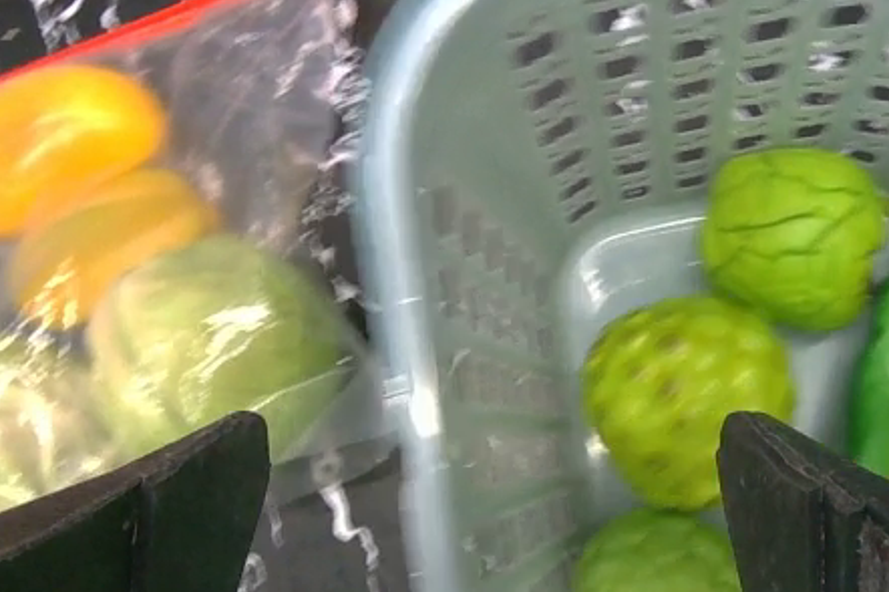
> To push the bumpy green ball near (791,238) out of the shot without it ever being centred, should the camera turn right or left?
left
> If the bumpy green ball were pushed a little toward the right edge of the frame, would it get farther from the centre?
yes
